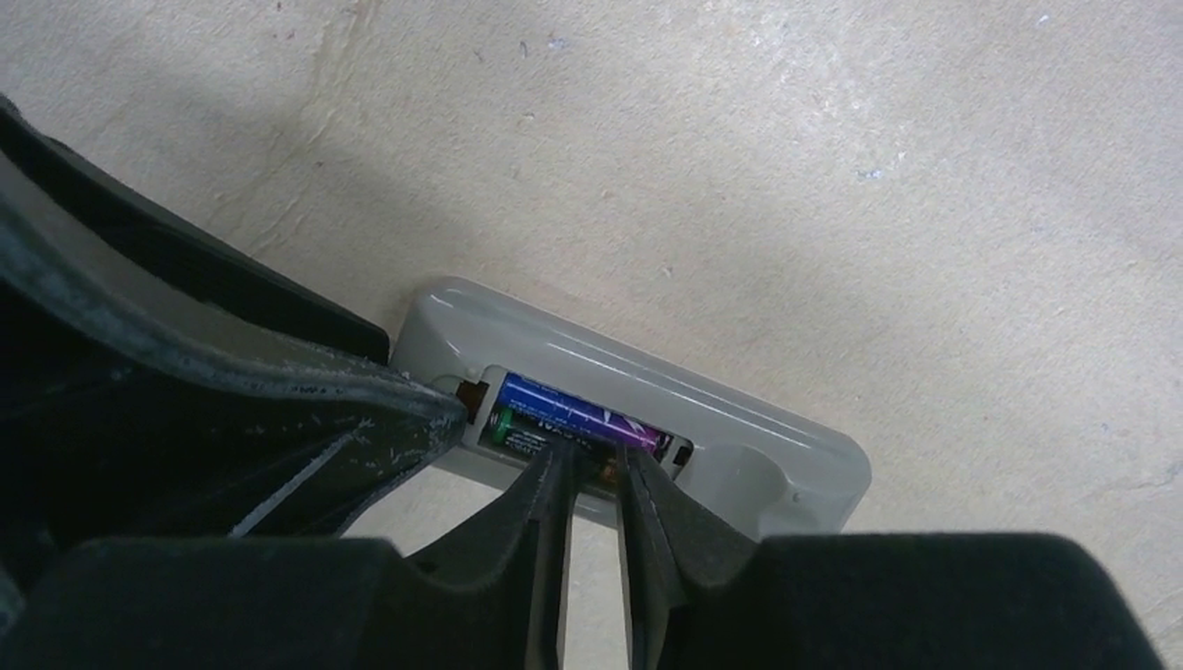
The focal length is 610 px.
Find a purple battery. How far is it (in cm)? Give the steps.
Pixel: (532, 398)
Endpoints: (501, 387), (663, 449)
Span in the image = sqrt((663 - 501)^2 + (449 - 387)^2) = 173 px
Physical span ≈ 4.4 cm
Distance = focal length * physical span / span in the image = 610 * 4.4 / 173 = 15.5 cm
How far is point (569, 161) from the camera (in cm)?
15.6
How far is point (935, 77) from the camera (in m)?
0.16
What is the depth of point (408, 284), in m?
0.16
